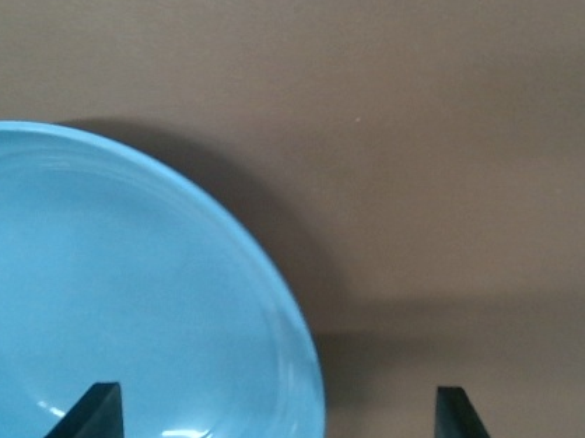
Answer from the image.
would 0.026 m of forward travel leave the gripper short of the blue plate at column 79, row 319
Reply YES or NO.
YES
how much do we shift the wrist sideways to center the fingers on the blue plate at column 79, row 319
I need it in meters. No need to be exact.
Left: 0.09 m
